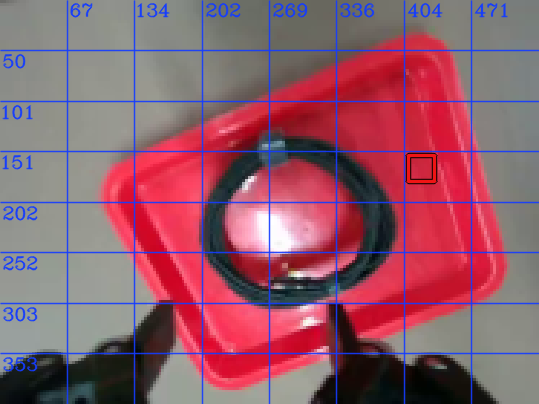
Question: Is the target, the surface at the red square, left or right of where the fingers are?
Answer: I'm going with right.

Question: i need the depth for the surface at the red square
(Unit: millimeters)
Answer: Depth: 321 mm.

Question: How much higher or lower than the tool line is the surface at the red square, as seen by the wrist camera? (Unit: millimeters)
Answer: Just 67 mm up.

